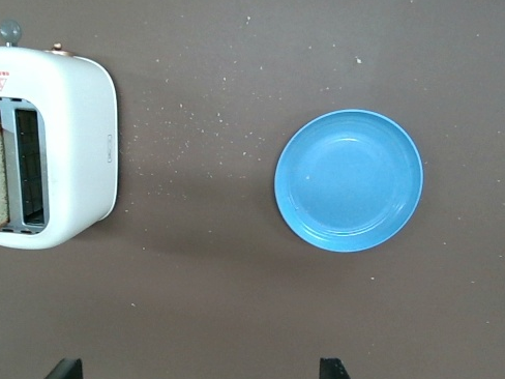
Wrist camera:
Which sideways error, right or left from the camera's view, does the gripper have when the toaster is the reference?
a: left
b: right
b

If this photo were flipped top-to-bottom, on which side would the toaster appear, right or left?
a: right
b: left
b

